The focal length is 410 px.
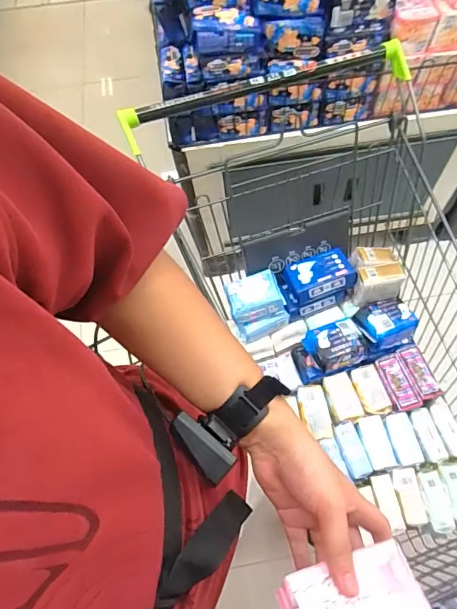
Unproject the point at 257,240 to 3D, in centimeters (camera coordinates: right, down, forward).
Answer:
(6.7, -14.3, 91.0)

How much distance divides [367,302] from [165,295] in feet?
2.439

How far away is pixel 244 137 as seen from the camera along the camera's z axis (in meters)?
1.137

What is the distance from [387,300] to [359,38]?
0.629 metres

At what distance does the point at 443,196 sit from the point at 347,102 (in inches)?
24.35

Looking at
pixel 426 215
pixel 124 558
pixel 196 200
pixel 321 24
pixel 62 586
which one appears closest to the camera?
pixel 62 586

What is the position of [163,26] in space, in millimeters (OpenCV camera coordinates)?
(-162, -704, 1055)

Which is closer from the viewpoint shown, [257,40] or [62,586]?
[62,586]

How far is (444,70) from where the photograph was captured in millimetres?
1038

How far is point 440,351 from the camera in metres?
0.958

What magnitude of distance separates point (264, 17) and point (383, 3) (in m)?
0.269

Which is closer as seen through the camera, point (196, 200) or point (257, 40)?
point (196, 200)

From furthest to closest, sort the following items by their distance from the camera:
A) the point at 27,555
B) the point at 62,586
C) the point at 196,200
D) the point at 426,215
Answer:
the point at 426,215 → the point at 196,200 → the point at 62,586 → the point at 27,555

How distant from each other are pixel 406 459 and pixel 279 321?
1.360 feet

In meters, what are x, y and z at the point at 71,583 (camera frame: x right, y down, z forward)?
(-0.085, 0.153, 0.230)

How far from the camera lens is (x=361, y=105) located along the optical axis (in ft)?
3.622

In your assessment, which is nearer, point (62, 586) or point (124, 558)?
point (62, 586)

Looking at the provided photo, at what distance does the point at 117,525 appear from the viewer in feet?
0.866

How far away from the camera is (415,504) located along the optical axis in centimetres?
82.8

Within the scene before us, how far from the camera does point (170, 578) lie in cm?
32.3

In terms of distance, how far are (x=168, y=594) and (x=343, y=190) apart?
1.303 meters

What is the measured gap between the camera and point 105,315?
360 mm

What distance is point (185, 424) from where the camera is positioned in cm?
37.7
